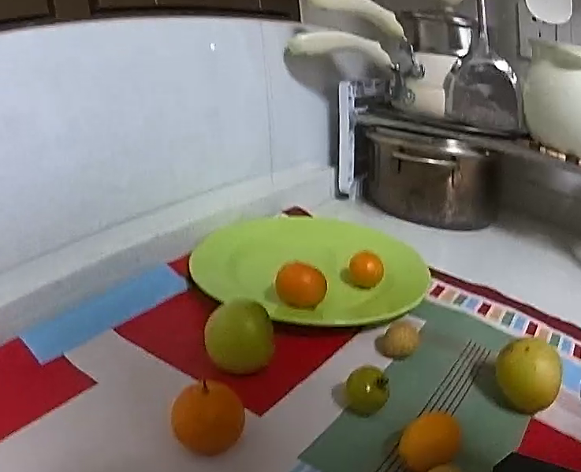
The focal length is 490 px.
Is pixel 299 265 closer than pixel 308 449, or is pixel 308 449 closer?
pixel 308 449

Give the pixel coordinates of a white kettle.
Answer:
(575, 102)

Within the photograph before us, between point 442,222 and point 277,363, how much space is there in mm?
365

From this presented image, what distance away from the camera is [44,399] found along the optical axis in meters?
0.275

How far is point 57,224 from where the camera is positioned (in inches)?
14.29

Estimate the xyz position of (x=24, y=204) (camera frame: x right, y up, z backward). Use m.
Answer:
(-0.200, 0.032, -0.333)

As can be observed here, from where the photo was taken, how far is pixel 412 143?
576mm

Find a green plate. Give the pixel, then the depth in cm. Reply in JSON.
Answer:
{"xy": [236, 259], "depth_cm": 46.4}

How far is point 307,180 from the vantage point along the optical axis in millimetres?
633

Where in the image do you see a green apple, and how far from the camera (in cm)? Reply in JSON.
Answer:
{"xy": [237, 336], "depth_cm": 29.8}

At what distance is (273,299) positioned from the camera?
396mm

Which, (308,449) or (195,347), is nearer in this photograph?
(308,449)

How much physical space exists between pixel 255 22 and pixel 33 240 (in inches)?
13.59

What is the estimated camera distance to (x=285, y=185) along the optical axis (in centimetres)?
59.9

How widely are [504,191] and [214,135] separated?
49.9 centimetres

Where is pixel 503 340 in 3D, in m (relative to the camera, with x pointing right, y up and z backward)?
(0.184, -0.073, -0.377)

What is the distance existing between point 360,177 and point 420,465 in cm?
51.1

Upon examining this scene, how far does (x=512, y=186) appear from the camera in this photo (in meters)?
0.737

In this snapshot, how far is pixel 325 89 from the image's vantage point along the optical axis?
2.163 ft

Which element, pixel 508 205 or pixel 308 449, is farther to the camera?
pixel 508 205
